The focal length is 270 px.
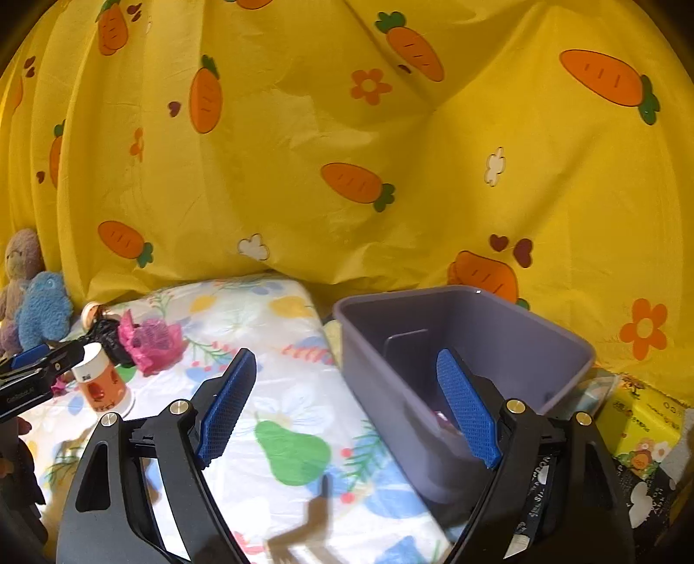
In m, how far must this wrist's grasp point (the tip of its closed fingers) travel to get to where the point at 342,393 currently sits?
0.164

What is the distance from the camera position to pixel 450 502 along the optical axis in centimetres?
13.3

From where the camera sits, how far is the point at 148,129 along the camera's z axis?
1.171 feet

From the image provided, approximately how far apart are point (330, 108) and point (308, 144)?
0.309 feet

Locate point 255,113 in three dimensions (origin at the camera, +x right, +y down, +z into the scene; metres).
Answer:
(-0.186, -0.354, 0.452)

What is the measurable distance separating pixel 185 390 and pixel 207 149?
38.5 cm

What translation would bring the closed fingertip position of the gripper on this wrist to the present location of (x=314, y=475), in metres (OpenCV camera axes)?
(-0.026, 0.123, 0.052)

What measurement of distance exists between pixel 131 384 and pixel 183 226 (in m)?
0.310

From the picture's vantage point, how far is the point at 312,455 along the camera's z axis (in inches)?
7.93

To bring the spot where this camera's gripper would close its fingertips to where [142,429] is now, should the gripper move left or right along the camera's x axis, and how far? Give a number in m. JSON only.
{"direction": "left", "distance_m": 0.067}

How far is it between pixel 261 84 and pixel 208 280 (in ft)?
1.475

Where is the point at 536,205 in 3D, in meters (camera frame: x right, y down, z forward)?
(0.298, -0.122, 0.325)

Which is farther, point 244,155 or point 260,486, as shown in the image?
point 244,155

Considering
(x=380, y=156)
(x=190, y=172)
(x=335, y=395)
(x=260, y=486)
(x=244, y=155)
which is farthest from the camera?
(x=380, y=156)

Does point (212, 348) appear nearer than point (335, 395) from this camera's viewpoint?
No

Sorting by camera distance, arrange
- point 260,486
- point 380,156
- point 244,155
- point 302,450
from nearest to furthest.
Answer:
point 260,486 < point 302,450 < point 244,155 < point 380,156

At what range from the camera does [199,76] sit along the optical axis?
0.316m

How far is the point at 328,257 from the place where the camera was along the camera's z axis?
59.1 centimetres

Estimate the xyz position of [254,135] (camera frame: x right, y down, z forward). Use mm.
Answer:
(-183, -303, 463)

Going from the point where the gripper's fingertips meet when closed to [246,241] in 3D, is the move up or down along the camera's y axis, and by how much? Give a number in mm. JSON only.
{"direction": "up", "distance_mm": 117}

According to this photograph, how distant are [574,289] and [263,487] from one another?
1.521 feet

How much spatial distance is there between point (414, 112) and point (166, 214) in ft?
1.841

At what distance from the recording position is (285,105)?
473mm

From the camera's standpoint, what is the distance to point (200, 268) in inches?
20.20

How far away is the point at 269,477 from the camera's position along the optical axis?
177mm

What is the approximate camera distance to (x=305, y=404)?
261 millimetres
